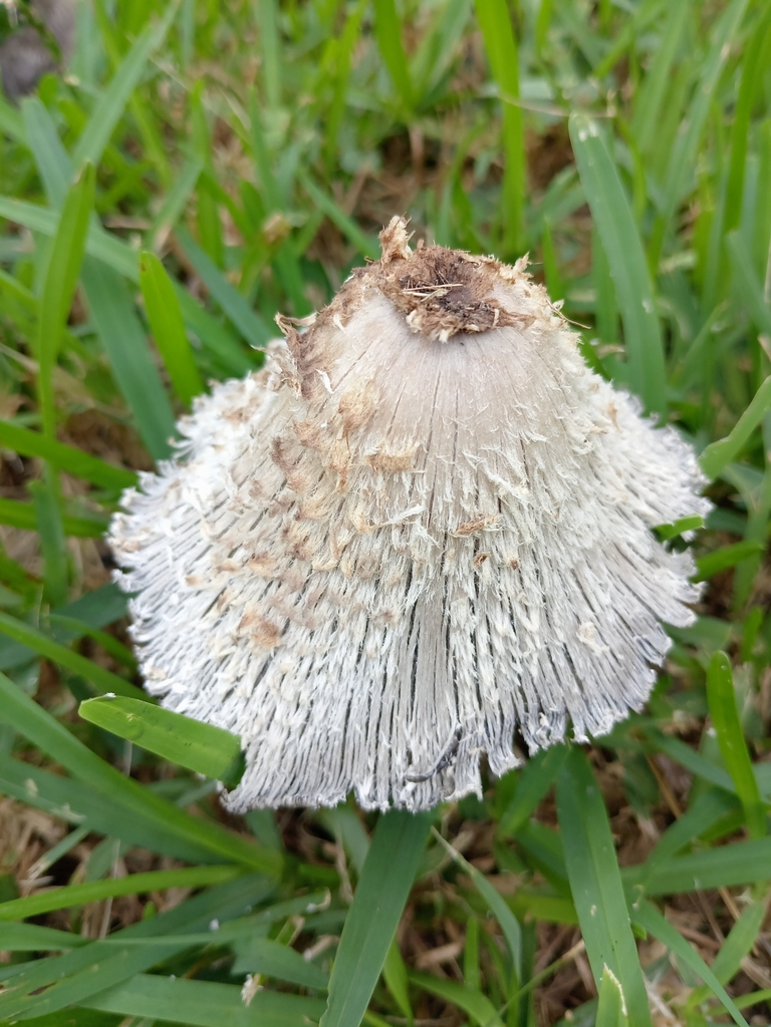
the depth at the narrow grass blade at (623, 262)? Roughly is fine. -> 16 cm
